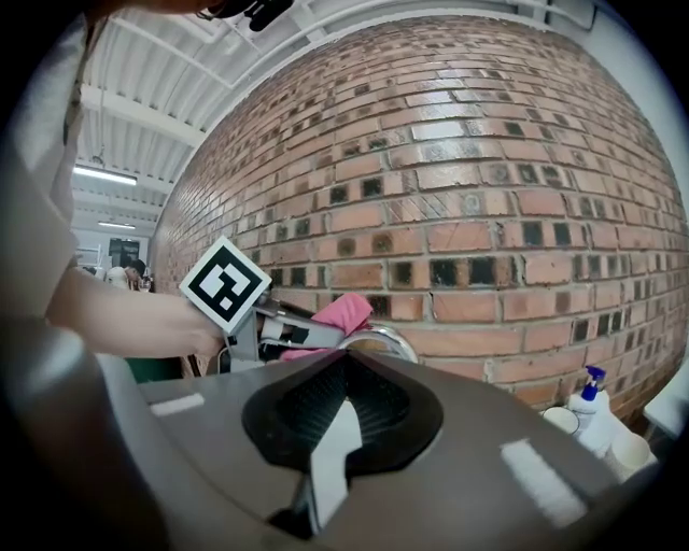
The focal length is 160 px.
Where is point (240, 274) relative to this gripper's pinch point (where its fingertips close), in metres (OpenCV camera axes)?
(-0.089, -0.050, 0.026)

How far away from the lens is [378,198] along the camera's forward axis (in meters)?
0.31

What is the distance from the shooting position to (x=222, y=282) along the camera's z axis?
0.408 ft

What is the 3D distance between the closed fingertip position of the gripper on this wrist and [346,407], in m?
0.32

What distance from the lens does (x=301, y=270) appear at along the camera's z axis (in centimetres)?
38.3

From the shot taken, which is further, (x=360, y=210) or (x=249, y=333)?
(x=360, y=210)

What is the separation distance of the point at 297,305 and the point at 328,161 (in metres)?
0.37

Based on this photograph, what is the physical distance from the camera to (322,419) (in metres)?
0.08

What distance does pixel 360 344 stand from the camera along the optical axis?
1.024 ft

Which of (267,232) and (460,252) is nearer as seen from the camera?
(460,252)

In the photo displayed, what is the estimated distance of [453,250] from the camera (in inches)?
9.78

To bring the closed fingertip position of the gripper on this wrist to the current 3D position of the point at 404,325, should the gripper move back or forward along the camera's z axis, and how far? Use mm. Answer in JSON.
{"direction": "forward", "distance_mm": 175}

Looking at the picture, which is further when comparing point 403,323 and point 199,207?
point 199,207

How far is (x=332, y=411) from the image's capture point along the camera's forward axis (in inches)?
3.43

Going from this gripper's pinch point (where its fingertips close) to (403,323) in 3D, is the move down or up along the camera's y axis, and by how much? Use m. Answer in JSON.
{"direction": "down", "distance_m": 0.041}

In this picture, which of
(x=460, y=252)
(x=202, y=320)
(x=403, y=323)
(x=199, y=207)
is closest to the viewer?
(x=202, y=320)

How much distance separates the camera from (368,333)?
0.22 metres

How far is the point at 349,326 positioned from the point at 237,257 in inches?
6.15

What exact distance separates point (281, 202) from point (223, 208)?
16.30 inches

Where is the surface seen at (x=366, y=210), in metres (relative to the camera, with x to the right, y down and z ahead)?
(0.041, -0.125, 0.317)

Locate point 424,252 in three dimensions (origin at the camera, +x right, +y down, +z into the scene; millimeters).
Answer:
(138, -35, 270)

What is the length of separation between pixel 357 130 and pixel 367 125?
1.09 inches

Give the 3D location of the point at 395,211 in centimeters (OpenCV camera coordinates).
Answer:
(9.4, -11.6, 29.3)

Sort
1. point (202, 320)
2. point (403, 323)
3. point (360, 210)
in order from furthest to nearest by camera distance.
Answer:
point (360, 210) > point (403, 323) > point (202, 320)

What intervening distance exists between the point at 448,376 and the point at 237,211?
72.0 cm

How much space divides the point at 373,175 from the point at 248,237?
43.1 cm

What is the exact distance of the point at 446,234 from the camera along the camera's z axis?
9.99 inches
